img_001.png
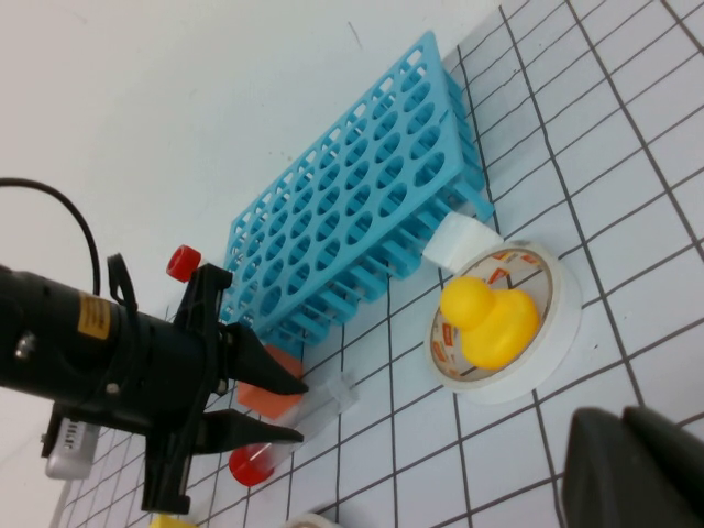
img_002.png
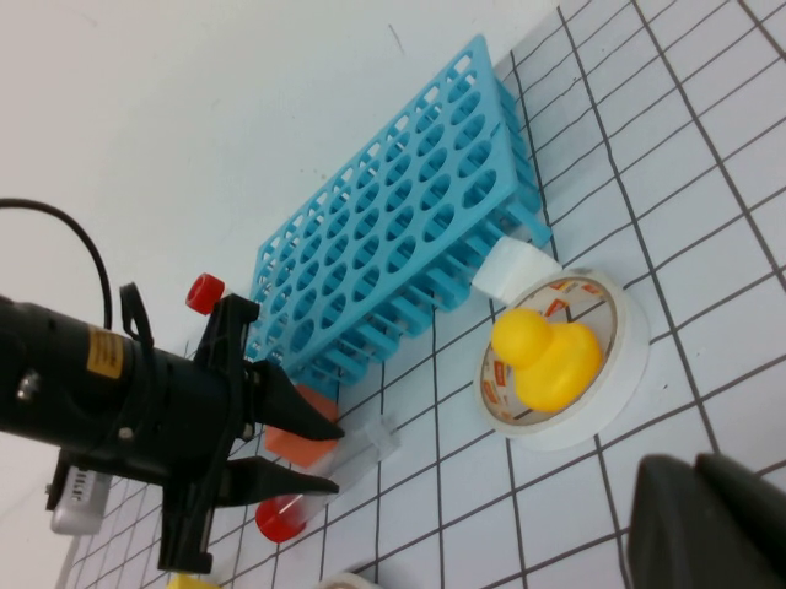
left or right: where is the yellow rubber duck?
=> right
